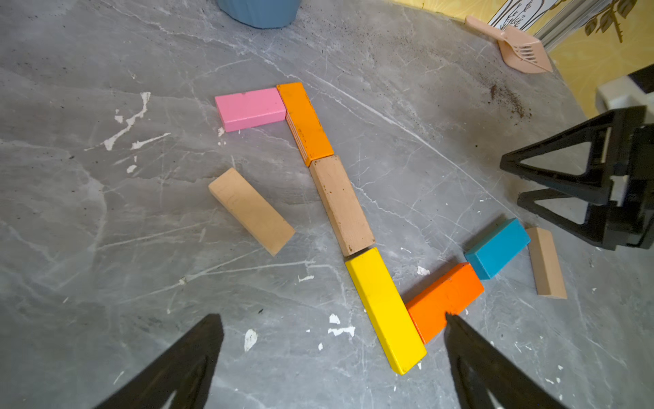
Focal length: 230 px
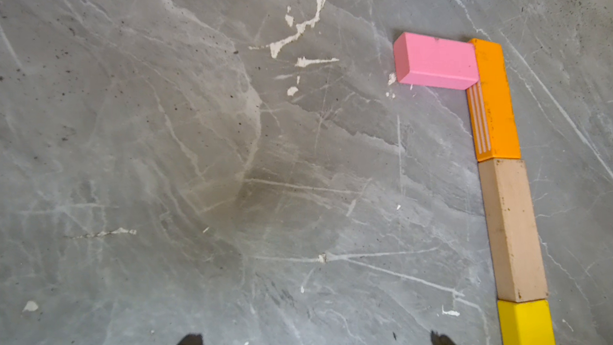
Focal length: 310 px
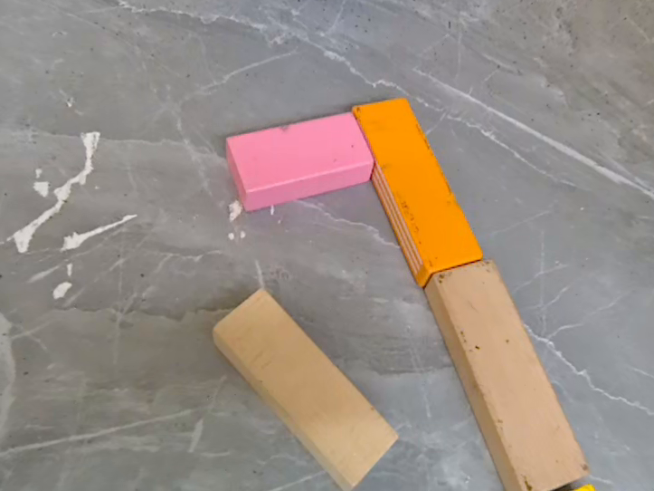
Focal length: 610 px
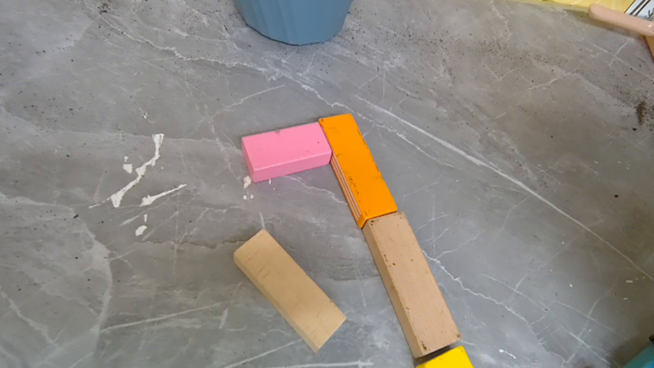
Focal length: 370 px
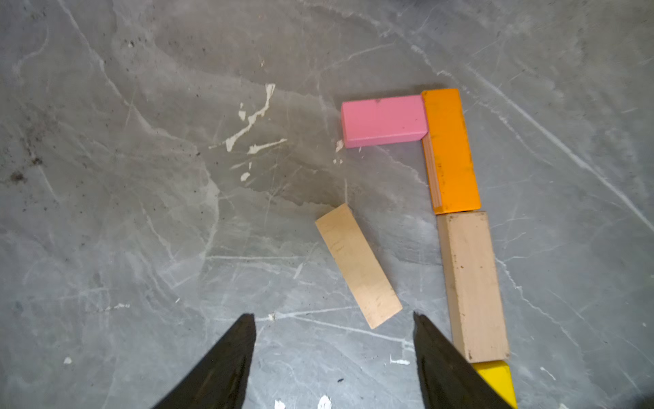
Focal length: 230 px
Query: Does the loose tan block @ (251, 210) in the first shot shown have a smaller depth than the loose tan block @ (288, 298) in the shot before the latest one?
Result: yes
